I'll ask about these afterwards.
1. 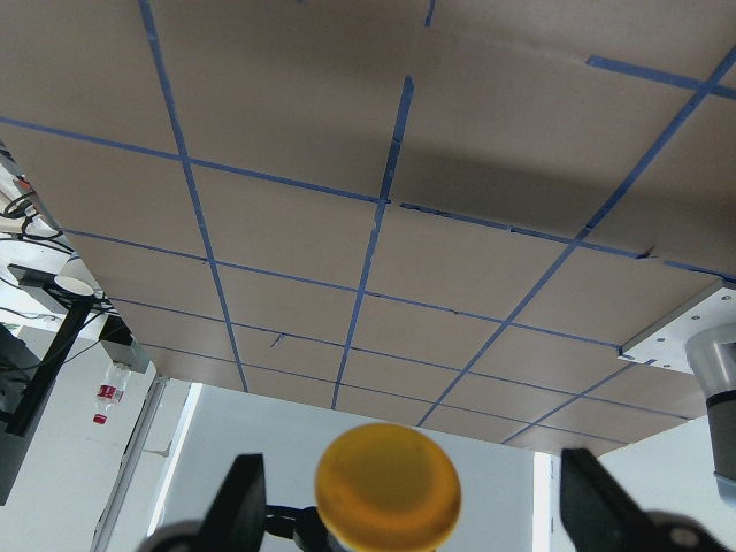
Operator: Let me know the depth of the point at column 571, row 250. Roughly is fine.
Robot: Depth: 0.67 m.
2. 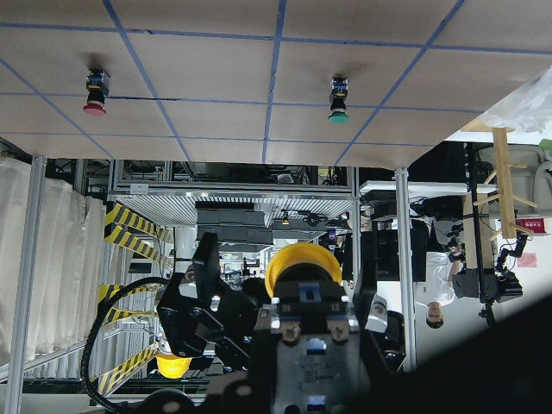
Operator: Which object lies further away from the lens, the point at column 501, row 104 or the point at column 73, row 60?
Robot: The point at column 501, row 104, by depth.
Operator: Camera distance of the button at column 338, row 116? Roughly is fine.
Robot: It's about 0.74 m away.
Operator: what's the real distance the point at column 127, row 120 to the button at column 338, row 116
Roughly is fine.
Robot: The distance is about 0.53 m.
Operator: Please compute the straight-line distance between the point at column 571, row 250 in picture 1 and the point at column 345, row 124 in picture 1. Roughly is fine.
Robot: ~0.33 m
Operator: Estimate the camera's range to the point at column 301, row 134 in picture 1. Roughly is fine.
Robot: Roughly 0.57 m.
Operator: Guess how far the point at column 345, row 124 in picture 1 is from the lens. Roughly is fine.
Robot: Close to 0.54 m.
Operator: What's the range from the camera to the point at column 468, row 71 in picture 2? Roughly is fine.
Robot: 0.72 m or so.
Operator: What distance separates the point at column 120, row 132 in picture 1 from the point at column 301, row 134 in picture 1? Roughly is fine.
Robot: About 0.22 m, straight-line.
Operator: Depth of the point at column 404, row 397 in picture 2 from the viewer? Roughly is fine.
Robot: Roughly 0.13 m.
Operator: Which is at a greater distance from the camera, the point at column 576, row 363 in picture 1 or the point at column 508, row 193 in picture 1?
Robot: The more distant is the point at column 576, row 363 in picture 1.
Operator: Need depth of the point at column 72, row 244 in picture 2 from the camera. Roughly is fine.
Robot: I'd say 3.07 m.
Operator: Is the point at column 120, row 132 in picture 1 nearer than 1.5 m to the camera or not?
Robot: yes
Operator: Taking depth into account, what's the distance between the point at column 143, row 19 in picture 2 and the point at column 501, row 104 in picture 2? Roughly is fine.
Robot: 0.75 m or so.
